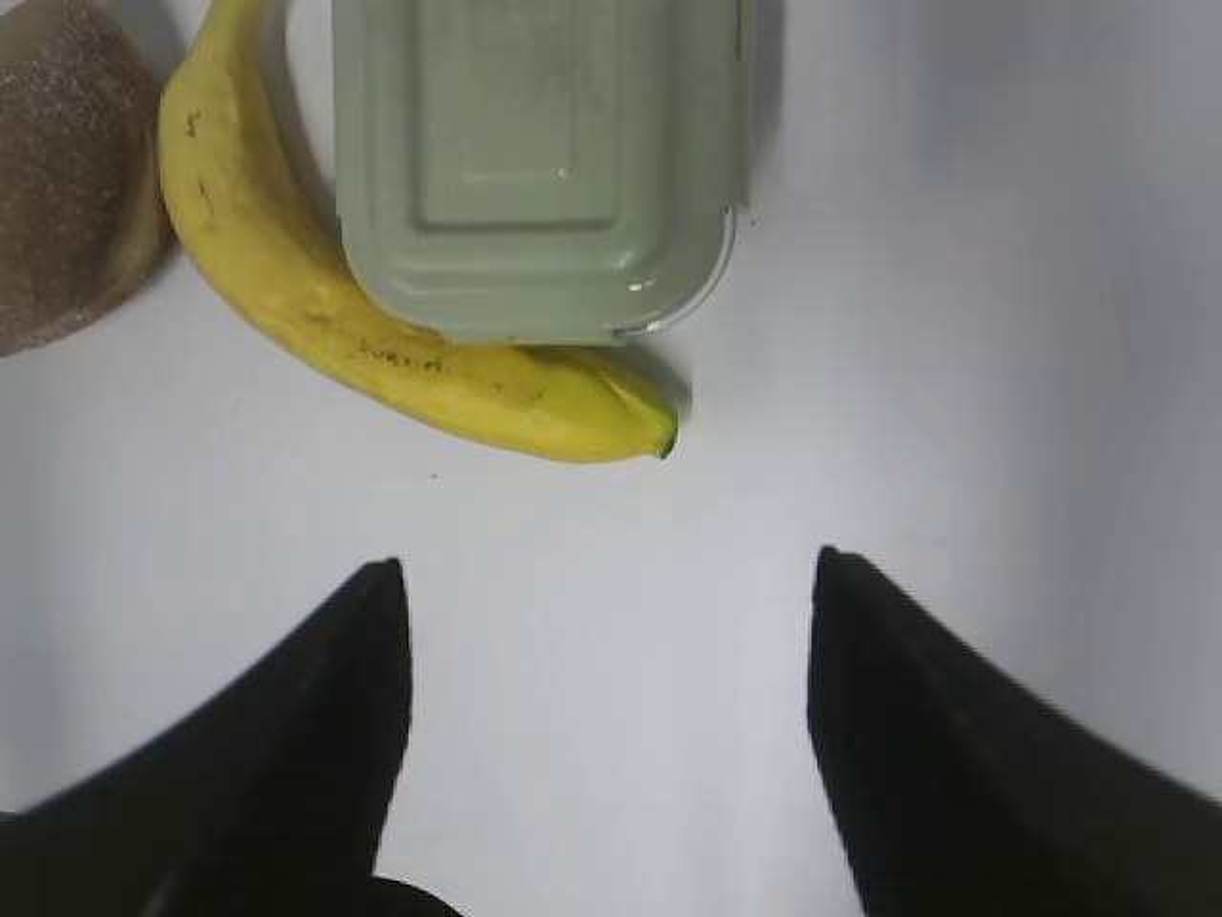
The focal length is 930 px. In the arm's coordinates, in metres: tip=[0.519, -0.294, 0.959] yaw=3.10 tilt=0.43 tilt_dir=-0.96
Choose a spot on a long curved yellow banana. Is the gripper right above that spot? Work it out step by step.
Long curved yellow banana: at (382, 335)
Going straight down, the gripper lands at: (741, 459)
Error right in the image ≈ -0.098 m
Error up in the image ≈ 0.037 m
Image right, in the arm's axes = (cos(yaw), sin(yaw)) = (cos(3.10), sin(3.10)) = (-0.999, 0.042)
Image up, in the arm's axes = (-sin(yaw), cos(yaw)) = (-0.042, -0.999)
Move = error right · image right + error up · image up = -0.098 · (-0.999, 0.042) + 0.037 · (-0.042, -0.999) = (0.096, -0.041) m
Goal = tip + move = (0.519, -0.294) + (0.096, -0.041) = (0.615, -0.335) m
Distance to move = √(0.096² + (-0.041)²) = 0.104 m
Lined up (within 0.02 m)? 0.104 ≥ 0.02, so no
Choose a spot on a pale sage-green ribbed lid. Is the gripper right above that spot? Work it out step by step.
Pale sage-green ribbed lid: at (535, 163)
Going straight down, the gripper lands at: (741, 459)
Error right in the image ≈ -0.043 m
Error up in the image ≈ 0.078 m
Image right, in the arm's axes = (cos(yaw), sin(yaw)) = (cos(3.10), sin(3.10)) = (-0.999, 0.042)
Image up, in the arm's axes = (-sin(yaw), cos(yaw)) = (-0.042, -0.999)
Move = error right · image right + error up · image up = -0.043 · (-0.999, 0.042) + 0.078 · (-0.042, -0.999) = (0.040, -0.080) m
Goal = tip + move = (0.519, -0.294) + (0.040, -0.080) = (0.559, -0.374) m
Distance to move = √(0.040² + (-0.080)²) = 0.089 m
Lined up (within 0.02 m)? 0.089 ≥ 0.02, so no
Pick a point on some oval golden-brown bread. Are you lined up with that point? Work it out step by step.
Oval golden-brown bread: at (58, 182)
Going straight down, the gripper lands at: (741, 459)
Error right in the image ≈ -0.192 m
Error up in the image ≈ 0.081 m
Image right, in the arm's axes = (cos(yaw), sin(yaw)) = (cos(3.10), sin(3.10)) = (-0.999, 0.042)
Image up, in the arm's axes = (-sin(yaw), cos(yaw)) = (-0.042, -0.999)
Move = error right · image right + error up · image up = -0.192 · (-0.999, 0.042) + 0.081 · (-0.042, -0.999) = (0.188, -0.089) m
Goal = tip + move = (0.519, -0.294) + (0.188, -0.089) = (0.707, -0.383) m
Distance to move = √(0.188² + (-0.089)²) = 0.208 m
Lined up (within 0.02 m)? 0.208 ≥ 0.02, so no
